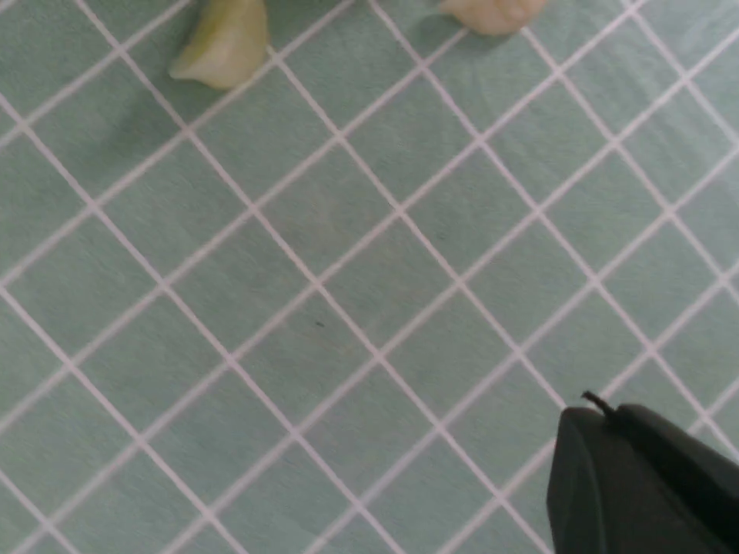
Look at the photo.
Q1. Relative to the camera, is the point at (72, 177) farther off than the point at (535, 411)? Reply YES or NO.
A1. NO.

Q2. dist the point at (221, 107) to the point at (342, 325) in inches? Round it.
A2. Around 4 inches, point to point.

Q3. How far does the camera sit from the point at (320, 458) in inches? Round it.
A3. I'd estimate 12 inches.

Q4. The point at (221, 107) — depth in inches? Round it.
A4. I'd say 11 inches.

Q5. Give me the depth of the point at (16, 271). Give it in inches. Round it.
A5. Roughly 10 inches from the viewpoint.

